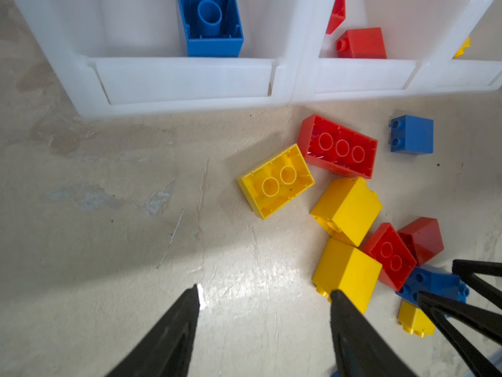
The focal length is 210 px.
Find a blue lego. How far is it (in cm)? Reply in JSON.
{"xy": [209, 18], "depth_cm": 12.2}
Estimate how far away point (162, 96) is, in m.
0.115
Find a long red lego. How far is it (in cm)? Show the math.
Pixel: (335, 148)
Opposite edges: (300, 134), (374, 161)
Size in pixels = sqrt((374 - 300)**2 + (161 - 134)**2) = 79 px
Real size ~ 6.7 cm
Depth = focal length * real size / size in pixels = 210 * 6.7 / 79 = 17.8 cm
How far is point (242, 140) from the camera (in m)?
0.166
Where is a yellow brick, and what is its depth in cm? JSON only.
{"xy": [348, 271], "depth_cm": 15.7}
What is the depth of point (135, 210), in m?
0.142
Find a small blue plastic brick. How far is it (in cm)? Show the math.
Pixel: (410, 128)
Opposite edges: (391, 134), (433, 135)
Size in pixels = sqrt((433 - 391)**2 + (135 - 134)**2) = 42 px
Real size ~ 4.1 cm
Depth = focal length * real size / size in pixels = 210 * 4.1 / 42 = 20.5 cm
